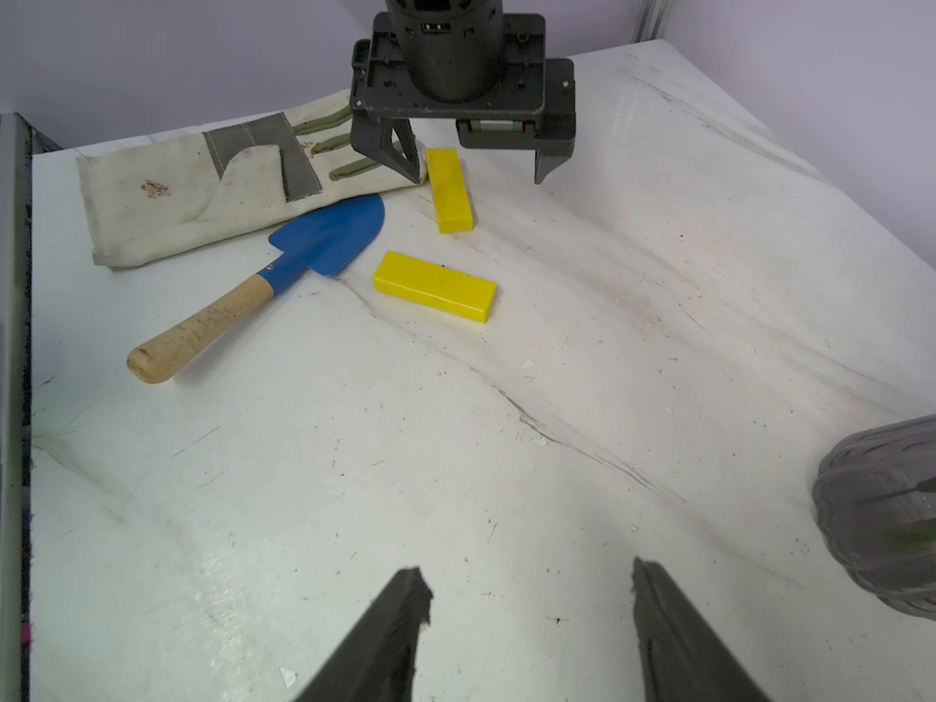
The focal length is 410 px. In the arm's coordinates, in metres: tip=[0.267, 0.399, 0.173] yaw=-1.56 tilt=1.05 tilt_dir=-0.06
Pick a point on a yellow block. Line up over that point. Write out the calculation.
Yellow block: pixel (426, 283)
Where the gripper would land: (495, 622)
Gap right in the image ~ -0.065 m
Gap up in the image ~ 0.210 m
Image right, in the arm's axes = (cos(yaw), sin(yaw)) = (cos(-1.56), sin(-1.56)) = (0.011, -1.000)
Image up, in the arm's axes = (-sin(yaw), cos(yaw)) = (1.000, 0.011)
Move = gap right * image right + gap up * image up = -0.065 * (0.011, -1.000) + 0.210 * (1.000, 0.011) = (0.209, 0.067) m
Target = tip + move = (0.267, 0.399) + (0.209, 0.067) = (0.476, 0.466) m
Distance to move = sqrt(0.209**2 + 0.067**2) = 0.219 m
Lined up to begin with (within 0.02 m)? 0.219 >= 0.02, so no
